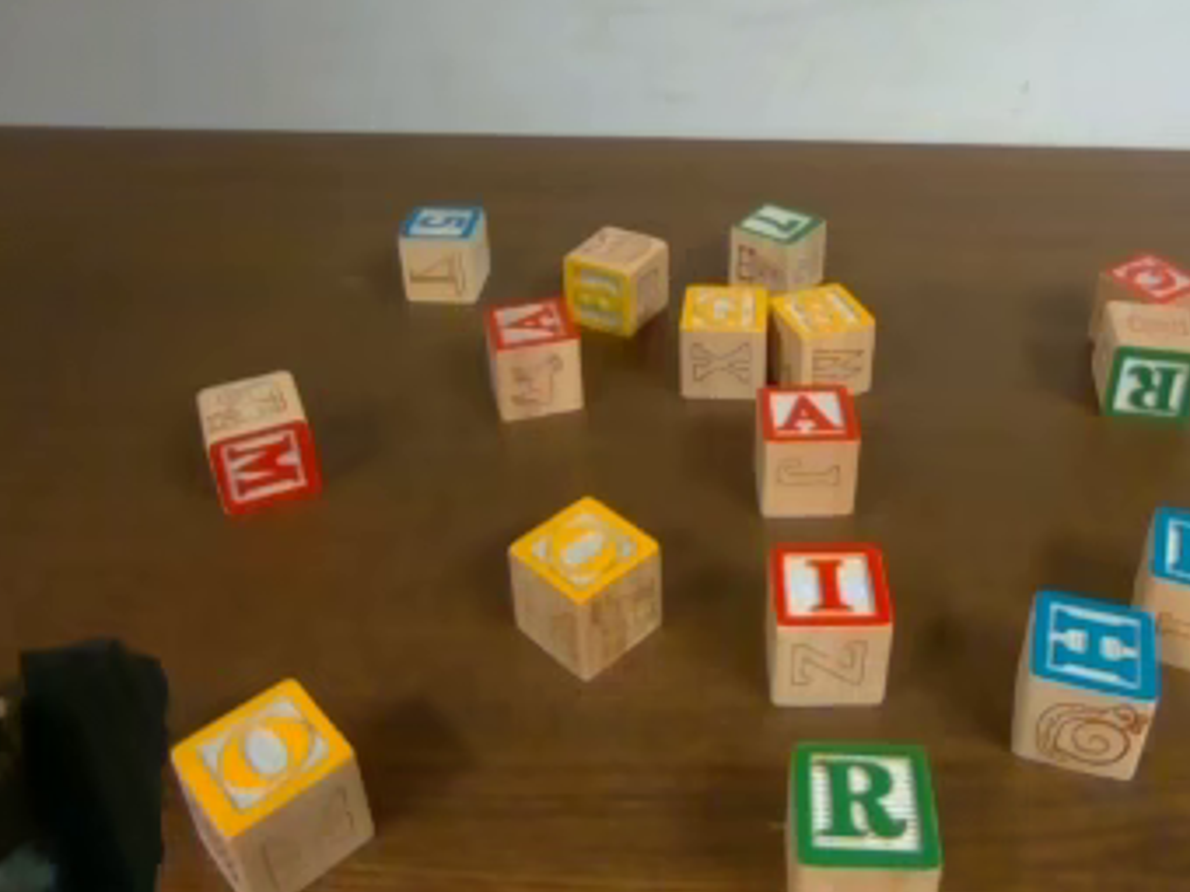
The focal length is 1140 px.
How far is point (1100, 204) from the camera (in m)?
0.56
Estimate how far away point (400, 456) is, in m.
0.39
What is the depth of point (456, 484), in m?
0.38
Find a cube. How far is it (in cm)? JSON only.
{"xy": [1090, 680], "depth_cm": 27.1}
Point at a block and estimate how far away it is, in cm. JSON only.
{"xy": [267, 764], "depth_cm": 24.9}
